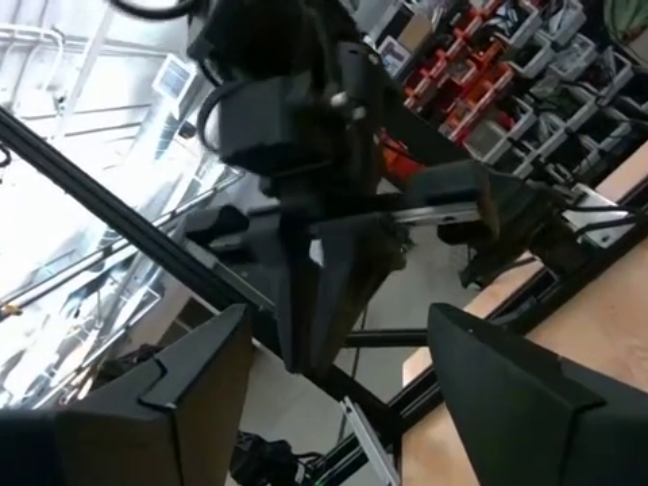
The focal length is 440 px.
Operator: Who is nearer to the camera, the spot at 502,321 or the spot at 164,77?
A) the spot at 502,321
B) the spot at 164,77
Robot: A)
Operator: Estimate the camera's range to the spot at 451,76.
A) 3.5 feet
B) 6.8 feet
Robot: B)
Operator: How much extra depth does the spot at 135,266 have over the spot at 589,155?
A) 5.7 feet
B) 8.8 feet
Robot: B)
